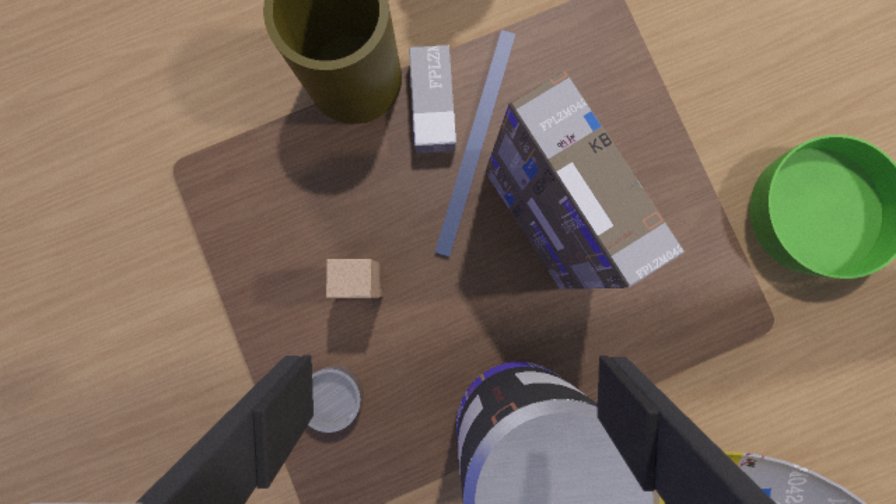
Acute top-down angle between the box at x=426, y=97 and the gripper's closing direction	86°
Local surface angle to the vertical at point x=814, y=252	90°
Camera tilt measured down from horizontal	85°
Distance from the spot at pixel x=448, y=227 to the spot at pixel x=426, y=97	7.7 cm
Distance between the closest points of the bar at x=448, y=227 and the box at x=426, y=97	0.6 cm
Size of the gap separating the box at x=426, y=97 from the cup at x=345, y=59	0.6 cm
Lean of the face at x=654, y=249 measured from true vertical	90°
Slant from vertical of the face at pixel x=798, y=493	53°
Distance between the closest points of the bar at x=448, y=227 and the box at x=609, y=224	0.6 cm
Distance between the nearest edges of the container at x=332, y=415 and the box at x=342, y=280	4.1 cm
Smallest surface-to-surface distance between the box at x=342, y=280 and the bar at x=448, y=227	3.2 cm
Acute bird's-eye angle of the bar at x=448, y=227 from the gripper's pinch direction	74°
